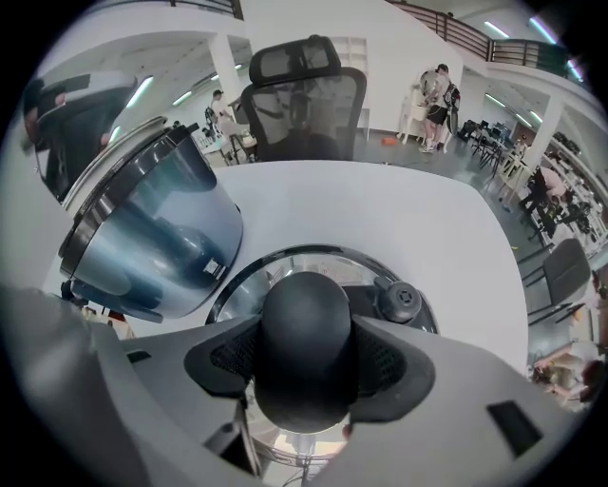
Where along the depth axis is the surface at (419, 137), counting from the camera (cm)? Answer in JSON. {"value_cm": 211.8}
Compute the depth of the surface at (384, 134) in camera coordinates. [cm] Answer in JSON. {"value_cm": 237.1}
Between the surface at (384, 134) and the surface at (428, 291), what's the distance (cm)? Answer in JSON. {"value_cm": 355.5}
